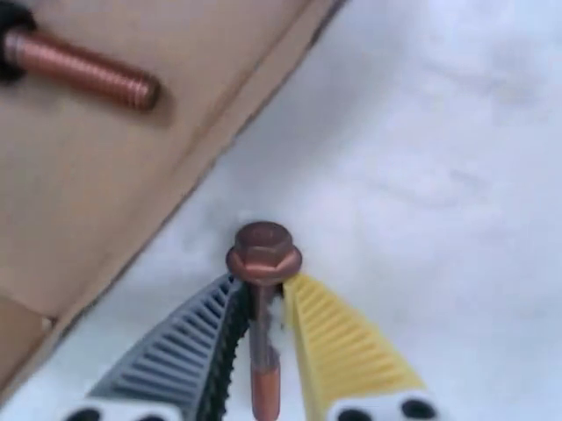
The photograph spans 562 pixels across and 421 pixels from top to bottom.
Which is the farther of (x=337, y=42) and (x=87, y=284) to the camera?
(x=87, y=284)

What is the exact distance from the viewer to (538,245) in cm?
12.8

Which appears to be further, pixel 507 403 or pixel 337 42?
pixel 507 403

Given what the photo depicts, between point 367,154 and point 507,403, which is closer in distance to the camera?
point 367,154

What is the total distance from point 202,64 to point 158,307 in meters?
0.08

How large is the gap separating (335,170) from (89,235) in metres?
0.08

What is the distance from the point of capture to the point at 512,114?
11.0cm

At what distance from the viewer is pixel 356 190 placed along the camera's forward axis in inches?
4.71

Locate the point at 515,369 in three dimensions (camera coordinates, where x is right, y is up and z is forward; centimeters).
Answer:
(8.8, -5.9, 15.0)

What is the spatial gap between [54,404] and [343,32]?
0.17 meters

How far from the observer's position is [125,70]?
0.10 m

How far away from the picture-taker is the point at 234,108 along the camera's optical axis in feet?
0.35

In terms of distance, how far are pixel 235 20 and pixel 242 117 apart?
24mm

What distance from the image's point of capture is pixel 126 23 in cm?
10.1

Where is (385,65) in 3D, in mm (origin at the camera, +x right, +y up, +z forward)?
(27, 39, 105)

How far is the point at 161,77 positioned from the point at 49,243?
63mm

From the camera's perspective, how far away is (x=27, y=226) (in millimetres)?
121

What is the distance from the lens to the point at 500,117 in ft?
0.36

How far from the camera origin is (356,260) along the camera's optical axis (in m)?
0.13

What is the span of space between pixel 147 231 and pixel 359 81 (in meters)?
0.08

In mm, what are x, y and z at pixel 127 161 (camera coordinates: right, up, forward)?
(-44, 15, 114)
